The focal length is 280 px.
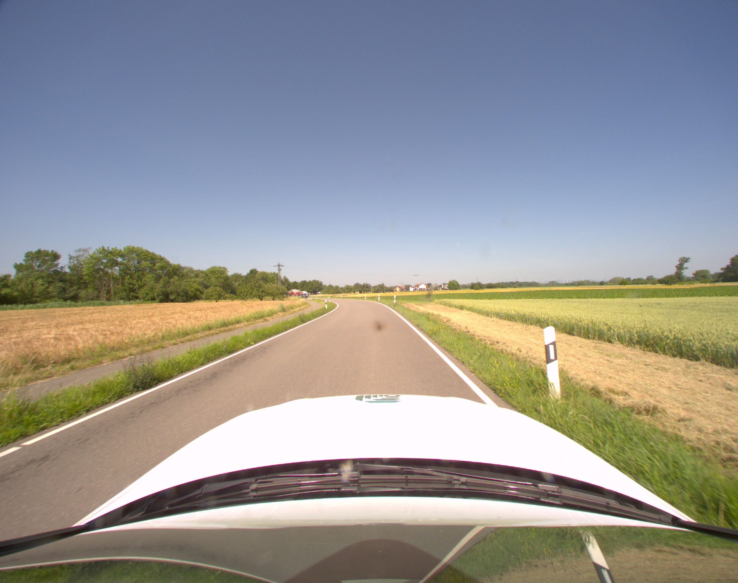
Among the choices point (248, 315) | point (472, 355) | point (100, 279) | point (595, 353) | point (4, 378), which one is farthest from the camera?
point (100, 279)

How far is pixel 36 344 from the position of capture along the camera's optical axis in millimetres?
9458

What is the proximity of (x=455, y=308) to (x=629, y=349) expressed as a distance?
70.0ft

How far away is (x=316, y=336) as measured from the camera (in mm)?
10123

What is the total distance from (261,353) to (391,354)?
3.62 meters

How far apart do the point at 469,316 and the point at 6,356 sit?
2169 centimetres

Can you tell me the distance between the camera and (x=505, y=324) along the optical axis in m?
15.5

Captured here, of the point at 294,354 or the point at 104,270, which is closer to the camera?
the point at 294,354

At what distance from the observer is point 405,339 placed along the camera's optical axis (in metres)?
8.46

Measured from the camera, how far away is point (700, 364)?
6.98 m

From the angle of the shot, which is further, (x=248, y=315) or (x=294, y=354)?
(x=248, y=315)

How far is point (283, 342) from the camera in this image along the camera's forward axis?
9.24 metres

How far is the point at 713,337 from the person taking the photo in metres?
7.52

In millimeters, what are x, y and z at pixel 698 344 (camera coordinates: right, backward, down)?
(8887, -7565, 1485)

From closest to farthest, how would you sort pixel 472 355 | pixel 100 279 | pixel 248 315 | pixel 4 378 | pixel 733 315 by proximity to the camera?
pixel 472 355, pixel 4 378, pixel 733 315, pixel 248 315, pixel 100 279

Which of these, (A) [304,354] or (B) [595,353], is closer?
(A) [304,354]

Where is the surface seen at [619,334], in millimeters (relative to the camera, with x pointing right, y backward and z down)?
(8968, -10093, 1618)

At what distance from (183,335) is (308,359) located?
9856 mm

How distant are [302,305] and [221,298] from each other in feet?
148

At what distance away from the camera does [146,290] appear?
7587 cm

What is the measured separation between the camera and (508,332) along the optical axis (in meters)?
12.6

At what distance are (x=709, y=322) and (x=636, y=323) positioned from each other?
2.97m

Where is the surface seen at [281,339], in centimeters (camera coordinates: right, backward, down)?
(-335, -996, 177)
